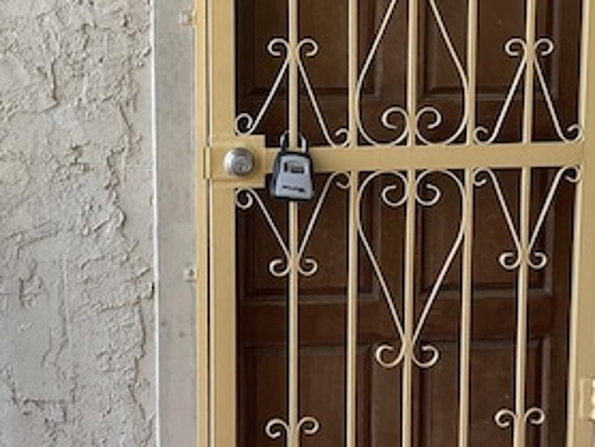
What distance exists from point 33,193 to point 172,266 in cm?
31

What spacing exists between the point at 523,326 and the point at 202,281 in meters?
0.69

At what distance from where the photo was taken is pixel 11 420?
2315 millimetres

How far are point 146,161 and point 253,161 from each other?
0.71 feet

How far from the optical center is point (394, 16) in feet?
7.51

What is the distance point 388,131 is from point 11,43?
0.78m

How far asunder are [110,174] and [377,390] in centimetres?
74

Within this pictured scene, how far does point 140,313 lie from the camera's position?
2309mm

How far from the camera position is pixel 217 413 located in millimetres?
2334

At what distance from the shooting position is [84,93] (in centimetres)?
222

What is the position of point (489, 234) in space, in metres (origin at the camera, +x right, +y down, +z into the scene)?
(0.41, 0.02, 2.41)

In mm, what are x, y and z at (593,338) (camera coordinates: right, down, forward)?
(633, 246, 2427)

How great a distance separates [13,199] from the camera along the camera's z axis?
2.24 metres

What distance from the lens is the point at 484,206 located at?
2.39 m

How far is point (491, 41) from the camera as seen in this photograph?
7.65ft

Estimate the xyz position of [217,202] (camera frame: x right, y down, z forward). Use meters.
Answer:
(-0.16, -0.04, 2.27)

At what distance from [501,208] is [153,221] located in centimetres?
73

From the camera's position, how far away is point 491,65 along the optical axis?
7.67 ft
